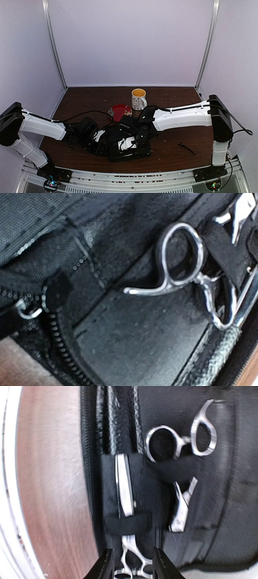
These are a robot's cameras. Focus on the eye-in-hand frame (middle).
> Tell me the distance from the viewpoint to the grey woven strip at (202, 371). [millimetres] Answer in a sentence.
The grey woven strip at (202, 371) appears at a camera distance of 116 millimetres.
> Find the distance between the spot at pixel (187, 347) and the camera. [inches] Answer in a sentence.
The spot at pixel (187, 347) lies at roughly 4.4 inches from the camera.
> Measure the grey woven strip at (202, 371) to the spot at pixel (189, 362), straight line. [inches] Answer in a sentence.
The vector from the grey woven strip at (202, 371) to the spot at pixel (189, 362) has a length of 0.4 inches.
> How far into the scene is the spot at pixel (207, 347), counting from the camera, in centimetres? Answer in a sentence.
The camera is separated from the spot at pixel (207, 347) by 12.1 centimetres.
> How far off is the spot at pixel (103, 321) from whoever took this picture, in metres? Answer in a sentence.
The spot at pixel (103, 321) appears at a camera distance of 0.084 metres.
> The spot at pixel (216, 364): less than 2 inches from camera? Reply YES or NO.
NO.
